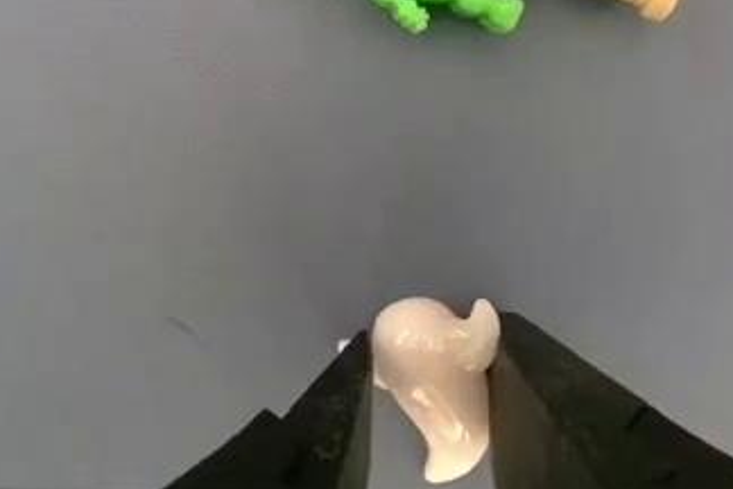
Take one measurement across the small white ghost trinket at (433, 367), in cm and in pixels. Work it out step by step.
Physical size ≈ 2.8 cm
Edges: (430, 483), (436, 302)
Apparent size = √((436 − 430)² + (483 − 302)²) = 181 px
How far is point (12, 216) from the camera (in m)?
0.11
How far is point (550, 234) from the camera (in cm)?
10.8
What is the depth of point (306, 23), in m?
0.10
